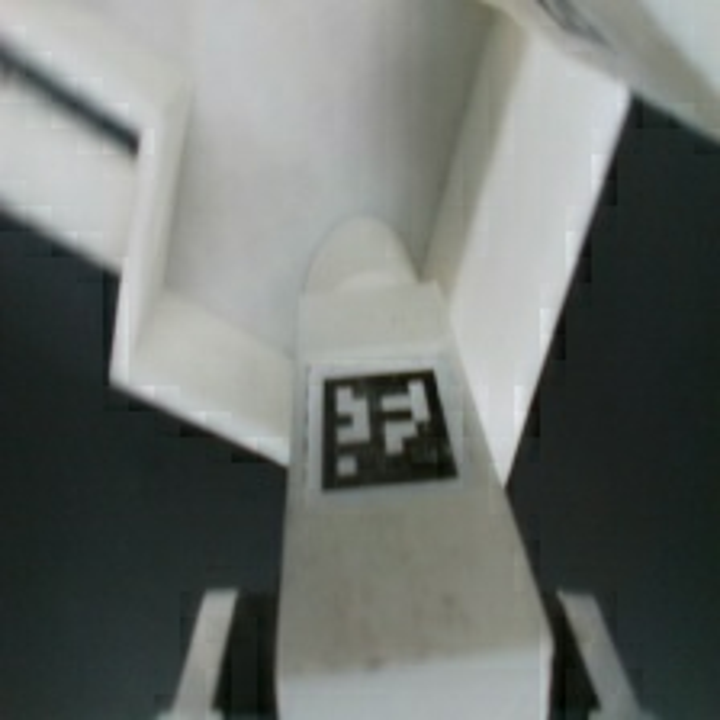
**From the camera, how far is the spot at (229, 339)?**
Around 135mm.

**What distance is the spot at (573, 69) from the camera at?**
Its depth is about 104mm.

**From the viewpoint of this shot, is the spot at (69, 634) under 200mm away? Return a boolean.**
True

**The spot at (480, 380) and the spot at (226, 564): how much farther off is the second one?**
Looks like 37mm.

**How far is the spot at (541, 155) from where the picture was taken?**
The spot at (541, 155) sits about 108mm away.

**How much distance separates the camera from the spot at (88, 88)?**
Roughly 98mm from the viewpoint.

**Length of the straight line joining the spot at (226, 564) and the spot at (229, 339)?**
Roughly 44mm in a straight line.

